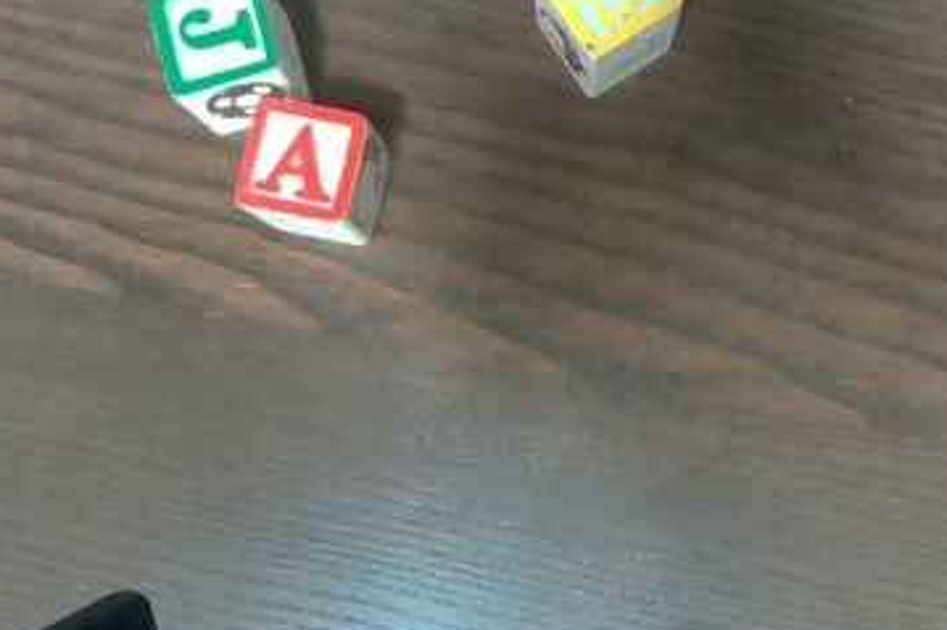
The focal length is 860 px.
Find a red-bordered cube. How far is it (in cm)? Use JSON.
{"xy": [317, 164], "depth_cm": 22.3}
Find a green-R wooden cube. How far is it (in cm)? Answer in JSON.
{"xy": [220, 19], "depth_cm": 22.6}
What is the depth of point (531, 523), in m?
0.25
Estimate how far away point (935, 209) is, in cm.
25.3
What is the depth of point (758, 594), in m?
0.24
